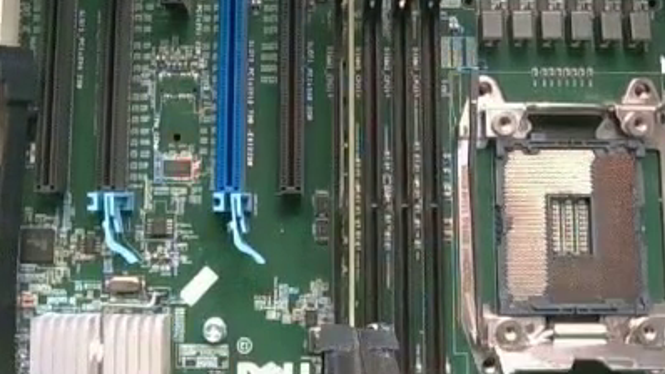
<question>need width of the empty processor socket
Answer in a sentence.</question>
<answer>The empty processor socket has a width of 4.8 centimeters.</answer>
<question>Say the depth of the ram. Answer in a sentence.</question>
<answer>The estimated depth of the ram from the camera is 22.6 centimeters.</answer>
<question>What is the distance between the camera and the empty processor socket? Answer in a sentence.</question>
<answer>The empty processor socket is at a depth of 22.5 centimeters.</answer>
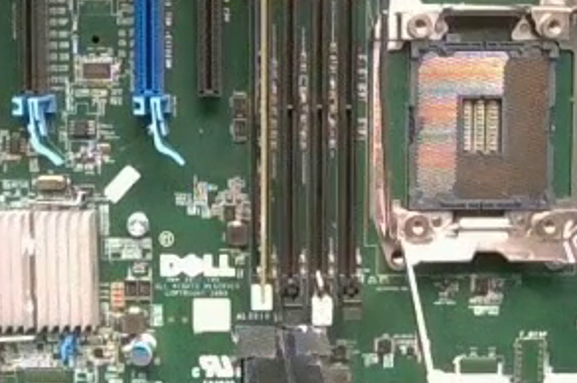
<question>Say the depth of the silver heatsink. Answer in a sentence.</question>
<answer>The estimated depth of the silver heatsink from the camera is 27.2 centimeters.</answer>
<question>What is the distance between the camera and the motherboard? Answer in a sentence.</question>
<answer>The motherboard is at a depth of 27.8 centimeters.</answer>
